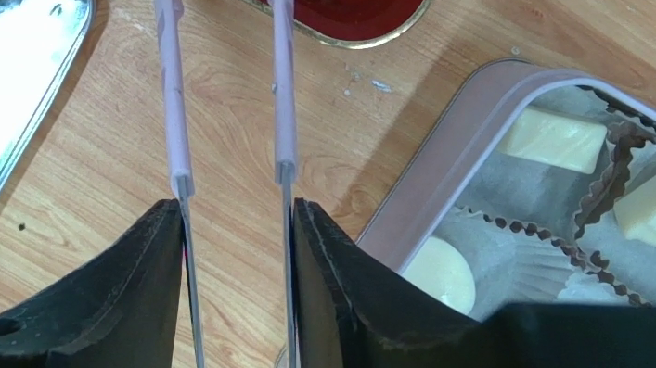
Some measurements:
pixel 461,60 distance from viewpoint	245 mm
camera range to pixel 465,293	244 mm
3D dist pixel 238,281 to pixel 160,218	146 mm
depth to pixel 47,196	248 mm
pixel 68,234 depth estimate	254 mm
larger camera distance pixel 18,253 or pixel 160,218	pixel 18,253
estimated 3D distance, pixel 47,196 to pixel 461,60	183 mm
pixel 238,281 depth (from camera)	265 mm
